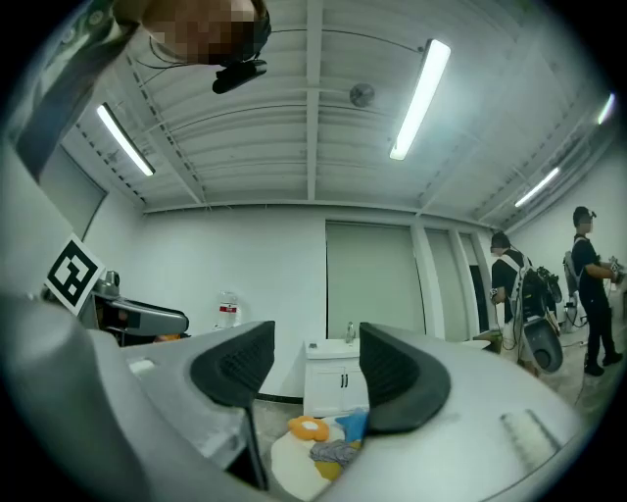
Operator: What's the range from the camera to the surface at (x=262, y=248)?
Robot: approx. 6.3 feet
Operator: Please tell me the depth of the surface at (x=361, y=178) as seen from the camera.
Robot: approx. 6.1 feet
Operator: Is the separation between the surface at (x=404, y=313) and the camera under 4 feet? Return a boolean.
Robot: false
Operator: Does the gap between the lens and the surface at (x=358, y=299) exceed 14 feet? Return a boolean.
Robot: false
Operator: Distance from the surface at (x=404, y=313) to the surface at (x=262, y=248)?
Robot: approx. 7.0 feet
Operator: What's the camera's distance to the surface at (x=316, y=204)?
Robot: approx. 6.9 feet
